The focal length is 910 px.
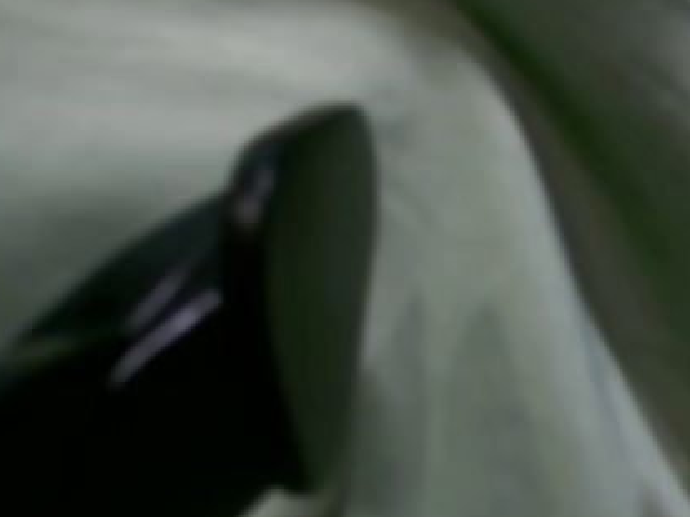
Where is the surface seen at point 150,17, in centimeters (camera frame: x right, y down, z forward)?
(-2.6, -3.4, 13.8)

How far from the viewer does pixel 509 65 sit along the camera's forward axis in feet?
0.467

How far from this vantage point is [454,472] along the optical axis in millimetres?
140

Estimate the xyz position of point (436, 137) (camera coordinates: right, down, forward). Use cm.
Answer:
(1.5, -1.9, 14.2)

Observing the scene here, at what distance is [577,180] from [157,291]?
84 mm

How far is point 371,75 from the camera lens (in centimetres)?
14.1

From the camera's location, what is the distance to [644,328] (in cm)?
14.9

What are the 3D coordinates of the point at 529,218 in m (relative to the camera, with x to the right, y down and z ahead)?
(0.029, -0.006, 0.141)

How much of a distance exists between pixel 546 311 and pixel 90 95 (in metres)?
0.072

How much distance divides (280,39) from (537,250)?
50mm

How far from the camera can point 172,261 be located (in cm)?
8.4

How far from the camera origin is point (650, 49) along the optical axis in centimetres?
13.1

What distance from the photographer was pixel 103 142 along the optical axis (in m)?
0.131

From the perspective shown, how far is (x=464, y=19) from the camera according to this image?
142mm

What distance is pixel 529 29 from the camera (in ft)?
0.448
